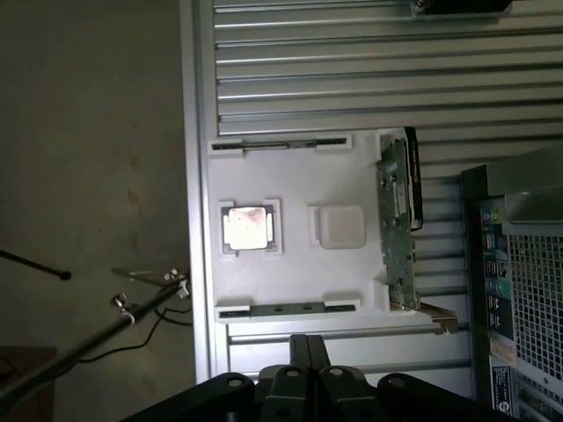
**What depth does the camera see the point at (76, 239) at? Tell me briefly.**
Maybe 1.26 meters.

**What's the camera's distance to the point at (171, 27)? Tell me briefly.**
Approximately 1.26 meters.

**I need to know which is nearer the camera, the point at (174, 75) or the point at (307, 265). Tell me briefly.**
The point at (307, 265) is in front.

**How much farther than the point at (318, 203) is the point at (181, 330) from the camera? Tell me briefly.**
I'd say 0.86 meters.

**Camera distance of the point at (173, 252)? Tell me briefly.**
Close to 1.24 meters.

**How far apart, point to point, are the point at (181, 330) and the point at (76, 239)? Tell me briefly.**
Close to 0.51 meters.

